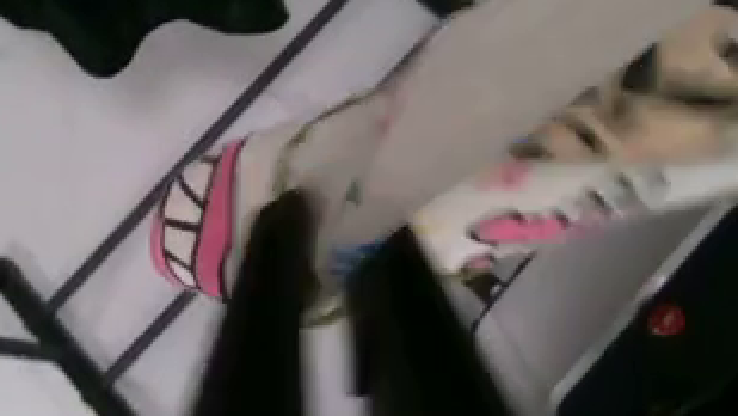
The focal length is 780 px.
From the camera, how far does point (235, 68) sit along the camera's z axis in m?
1.156

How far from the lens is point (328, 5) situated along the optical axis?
3.774ft

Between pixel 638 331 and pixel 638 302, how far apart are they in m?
0.025

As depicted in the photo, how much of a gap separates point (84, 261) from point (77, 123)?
0.743 ft

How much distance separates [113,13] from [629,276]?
0.529 metres

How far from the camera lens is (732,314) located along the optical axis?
72.0 centimetres

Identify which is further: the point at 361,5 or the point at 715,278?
the point at 361,5

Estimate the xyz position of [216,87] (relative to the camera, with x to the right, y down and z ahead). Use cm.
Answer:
(-23.2, -18.2, 115.3)

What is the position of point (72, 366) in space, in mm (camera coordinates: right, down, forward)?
(-411, 221, 1024)

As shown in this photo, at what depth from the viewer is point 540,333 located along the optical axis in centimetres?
73.5

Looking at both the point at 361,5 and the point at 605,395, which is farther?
the point at 361,5

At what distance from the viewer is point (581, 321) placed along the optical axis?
73.2 centimetres

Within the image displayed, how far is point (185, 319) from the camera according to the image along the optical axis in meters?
1.061

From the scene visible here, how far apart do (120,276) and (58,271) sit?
0.341 feet

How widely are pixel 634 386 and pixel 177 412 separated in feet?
1.945

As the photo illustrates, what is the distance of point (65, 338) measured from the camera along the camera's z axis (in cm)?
105.7

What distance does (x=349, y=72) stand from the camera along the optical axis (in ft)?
3.689

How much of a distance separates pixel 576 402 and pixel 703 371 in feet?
0.359

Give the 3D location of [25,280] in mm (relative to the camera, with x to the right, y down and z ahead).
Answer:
(-517, 109, 1103)

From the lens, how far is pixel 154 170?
1129 mm
